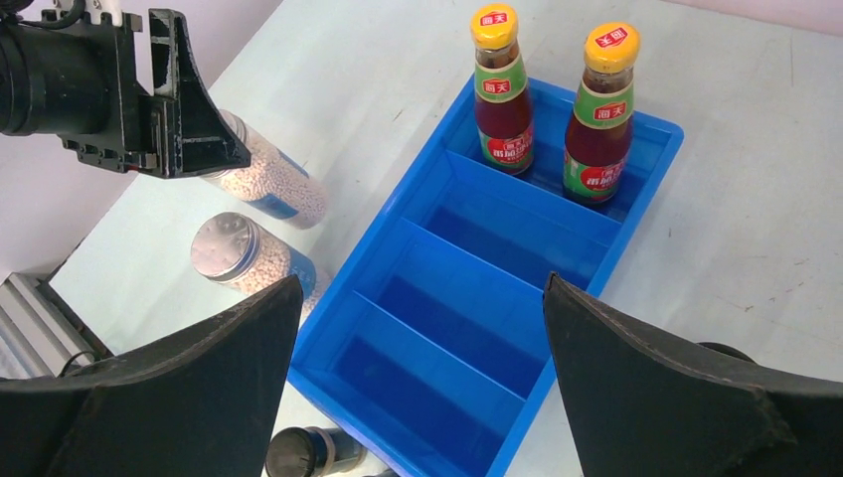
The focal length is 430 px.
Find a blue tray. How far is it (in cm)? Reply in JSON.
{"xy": [422, 362], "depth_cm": 41.2}
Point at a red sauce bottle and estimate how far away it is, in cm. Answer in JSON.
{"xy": [501, 83], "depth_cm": 33.1}
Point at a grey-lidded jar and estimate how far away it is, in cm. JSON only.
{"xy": [244, 258], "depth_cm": 33.7}
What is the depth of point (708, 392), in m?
0.064
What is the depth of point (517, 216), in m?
0.441
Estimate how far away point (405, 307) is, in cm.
43.7
